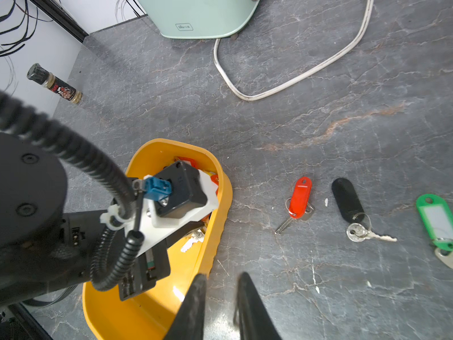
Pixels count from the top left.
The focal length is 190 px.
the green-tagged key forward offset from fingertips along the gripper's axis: 79 mm.
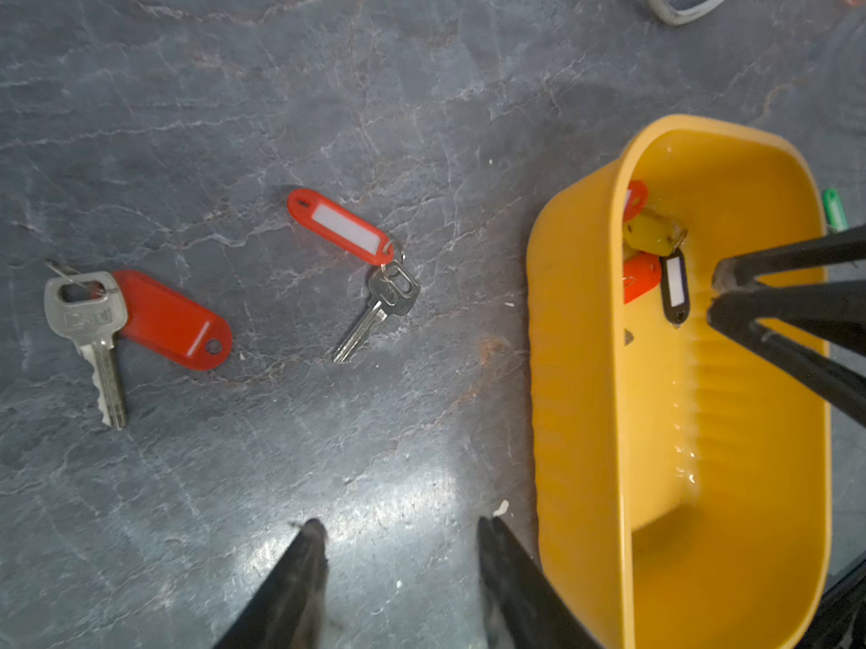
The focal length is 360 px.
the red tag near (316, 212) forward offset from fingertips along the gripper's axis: 94 mm.
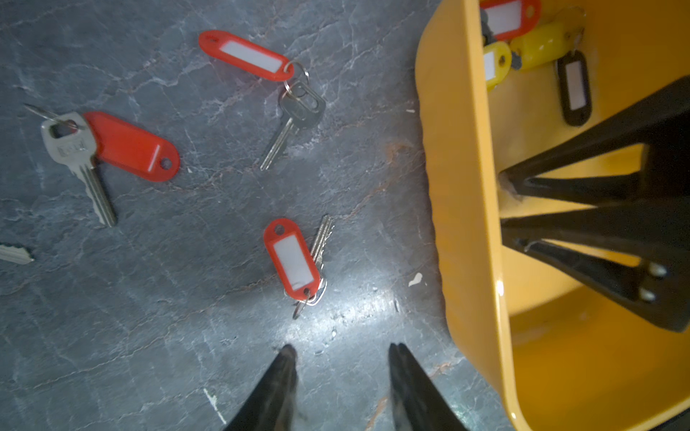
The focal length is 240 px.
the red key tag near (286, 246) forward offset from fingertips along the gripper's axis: 59 mm.
